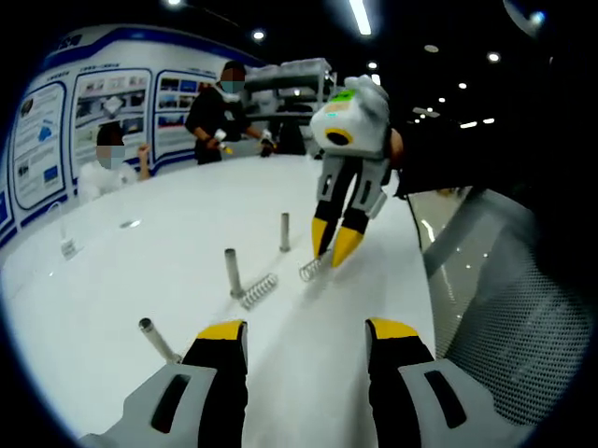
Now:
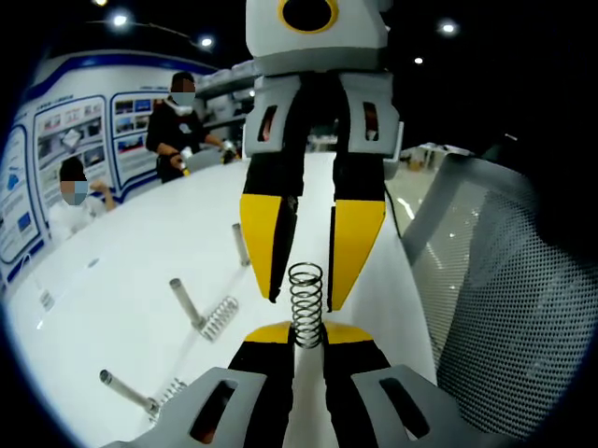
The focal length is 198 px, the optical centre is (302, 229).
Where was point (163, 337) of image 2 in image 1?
[200, 300]
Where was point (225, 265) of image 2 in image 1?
[266, 248]
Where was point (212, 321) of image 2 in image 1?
[251, 293]
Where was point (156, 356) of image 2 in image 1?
[190, 316]
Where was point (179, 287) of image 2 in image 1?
[233, 256]
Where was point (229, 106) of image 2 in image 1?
[273, 102]
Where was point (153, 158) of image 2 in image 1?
[191, 138]
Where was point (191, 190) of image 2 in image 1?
[230, 176]
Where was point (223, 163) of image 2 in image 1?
[262, 156]
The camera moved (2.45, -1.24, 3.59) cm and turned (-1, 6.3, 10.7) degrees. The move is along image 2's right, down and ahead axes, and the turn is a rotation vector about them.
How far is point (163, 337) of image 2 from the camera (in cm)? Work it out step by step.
Same point in image 1: (200, 300)
Lens distortion: too large to triangulate
Depth by eye ≈ 14.3 cm
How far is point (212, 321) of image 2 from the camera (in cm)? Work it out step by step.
Same point in image 1: (251, 293)
Lens distortion: too large to triangulate
Depth by eye ≈ 16.7 cm
